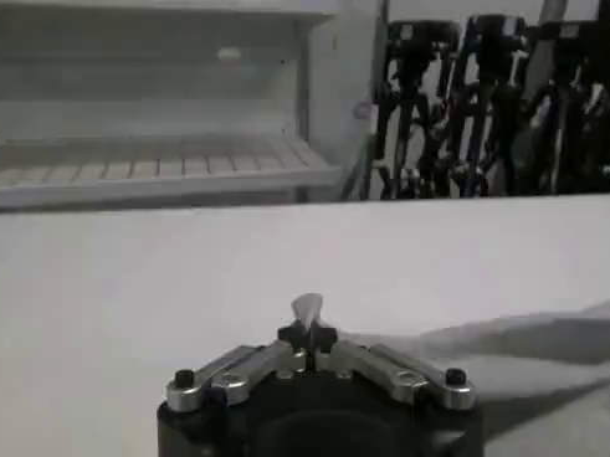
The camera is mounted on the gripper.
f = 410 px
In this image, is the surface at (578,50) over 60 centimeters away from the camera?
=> Yes
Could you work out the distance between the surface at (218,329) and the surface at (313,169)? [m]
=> Straight line: 0.70 meters.
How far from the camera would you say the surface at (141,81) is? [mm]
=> Approximately 1111 millimeters.
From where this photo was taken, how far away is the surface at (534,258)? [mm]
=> Close to 469 millimeters.
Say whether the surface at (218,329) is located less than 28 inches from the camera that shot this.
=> Yes
